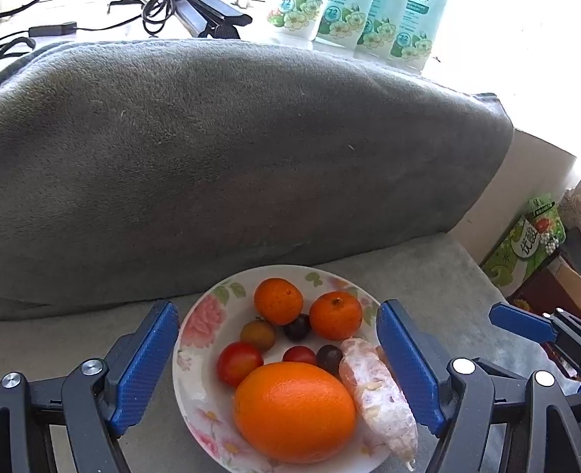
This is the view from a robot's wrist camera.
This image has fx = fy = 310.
which nearer the spot at pixel (149, 344) vs the spot at pixel (255, 54):
spot at pixel (149, 344)
more distant of the spot at pixel (144, 434) / the spot at pixel (233, 250):
spot at pixel (233, 250)
3D dist the spot at pixel (233, 250) to the spot at pixel (190, 64) (mm):
150
